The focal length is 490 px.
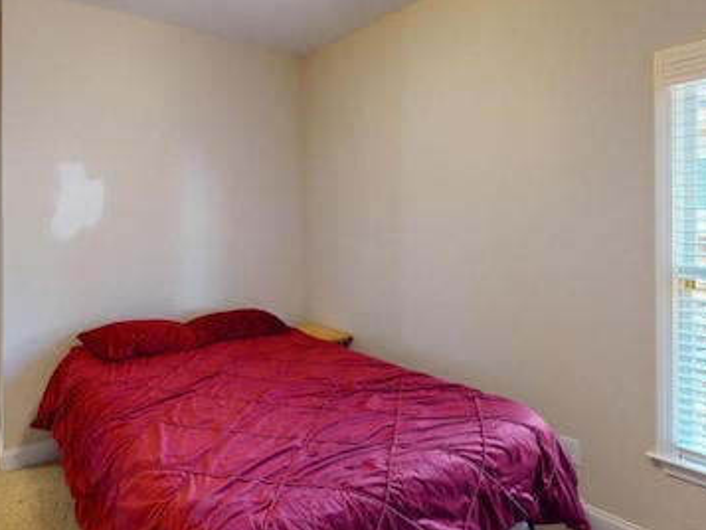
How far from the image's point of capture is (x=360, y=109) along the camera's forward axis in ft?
11.4

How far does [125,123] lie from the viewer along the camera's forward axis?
2942 mm

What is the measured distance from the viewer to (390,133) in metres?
3.27

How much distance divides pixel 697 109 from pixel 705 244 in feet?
1.70

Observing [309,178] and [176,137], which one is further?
[309,178]

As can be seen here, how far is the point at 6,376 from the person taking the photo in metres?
2.49

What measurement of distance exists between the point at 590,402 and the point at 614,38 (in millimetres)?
1583

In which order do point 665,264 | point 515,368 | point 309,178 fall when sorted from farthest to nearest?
1. point 309,178
2. point 515,368
3. point 665,264

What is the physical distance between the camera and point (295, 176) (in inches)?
154

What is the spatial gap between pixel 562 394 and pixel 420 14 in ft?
7.36

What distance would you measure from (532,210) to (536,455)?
3.95 ft

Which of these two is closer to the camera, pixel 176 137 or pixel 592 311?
pixel 592 311

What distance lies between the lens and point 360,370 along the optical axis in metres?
2.50

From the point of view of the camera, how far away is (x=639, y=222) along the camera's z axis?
229 cm

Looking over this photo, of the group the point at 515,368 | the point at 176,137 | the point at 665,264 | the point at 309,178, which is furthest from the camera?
the point at 309,178

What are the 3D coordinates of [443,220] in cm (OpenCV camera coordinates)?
(49, -25, 299)

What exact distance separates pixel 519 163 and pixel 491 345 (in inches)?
37.2

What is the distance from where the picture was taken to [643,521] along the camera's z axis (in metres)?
2.30

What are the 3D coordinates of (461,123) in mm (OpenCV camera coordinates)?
(561, -778, 2882)

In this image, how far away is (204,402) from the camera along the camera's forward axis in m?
1.98

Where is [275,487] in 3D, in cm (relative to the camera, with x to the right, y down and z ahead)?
(-23, 63, 135)

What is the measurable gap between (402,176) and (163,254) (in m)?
1.65

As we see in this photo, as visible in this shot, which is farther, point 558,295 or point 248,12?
point 248,12
